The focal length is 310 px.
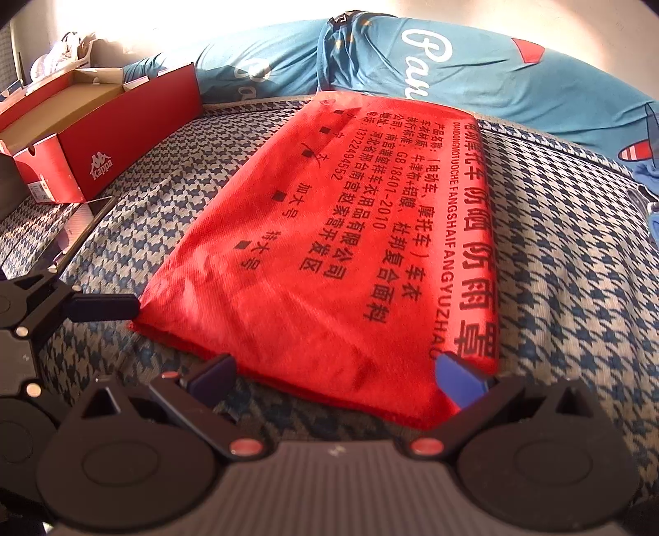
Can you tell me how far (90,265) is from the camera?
22.8cm

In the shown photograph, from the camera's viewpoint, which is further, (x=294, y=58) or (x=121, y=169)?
(x=294, y=58)

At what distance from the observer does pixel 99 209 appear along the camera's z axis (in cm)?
29.6

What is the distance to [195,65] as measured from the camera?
47.5cm

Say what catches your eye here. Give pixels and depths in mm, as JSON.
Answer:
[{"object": "red shopping bag", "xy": [350, 246], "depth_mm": 213}, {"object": "blue-and-white houndstooth bed cover", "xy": [576, 268], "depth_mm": 197}, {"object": "open red Kappa shoe box", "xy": [102, 136], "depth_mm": 310}, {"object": "dark phone", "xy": [78, 222], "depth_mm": 285}]

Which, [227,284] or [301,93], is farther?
[301,93]

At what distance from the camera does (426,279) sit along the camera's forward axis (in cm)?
19.4

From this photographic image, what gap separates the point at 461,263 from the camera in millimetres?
188

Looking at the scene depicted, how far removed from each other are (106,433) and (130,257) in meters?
0.235

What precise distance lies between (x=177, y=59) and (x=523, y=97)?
0.699 meters

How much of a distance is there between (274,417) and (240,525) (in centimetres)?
11.5

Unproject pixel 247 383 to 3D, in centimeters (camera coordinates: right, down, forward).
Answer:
(-4.8, 5.3, 15.4)

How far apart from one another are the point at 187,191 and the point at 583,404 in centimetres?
36.8

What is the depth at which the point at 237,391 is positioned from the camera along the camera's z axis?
152mm

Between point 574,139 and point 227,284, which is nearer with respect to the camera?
point 227,284

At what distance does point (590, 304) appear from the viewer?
0.171 m

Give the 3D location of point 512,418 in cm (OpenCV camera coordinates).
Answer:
(5.2, 3.9, 7.3)

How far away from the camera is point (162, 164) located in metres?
0.371
